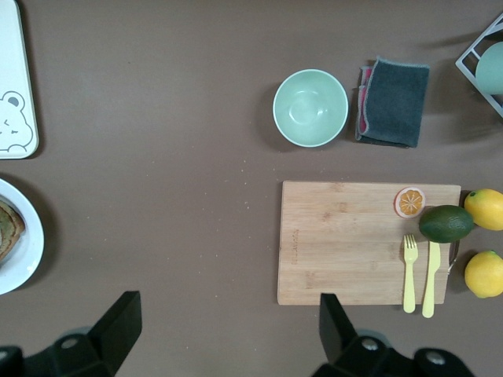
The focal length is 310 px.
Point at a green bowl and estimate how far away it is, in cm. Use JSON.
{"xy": [310, 106], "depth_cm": 52.0}
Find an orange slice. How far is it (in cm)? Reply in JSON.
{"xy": [411, 199], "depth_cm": 55.2}
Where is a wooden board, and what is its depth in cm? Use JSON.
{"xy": [343, 229], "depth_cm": 55.9}
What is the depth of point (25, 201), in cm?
51.6
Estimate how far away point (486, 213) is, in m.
0.531
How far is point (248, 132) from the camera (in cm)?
53.5
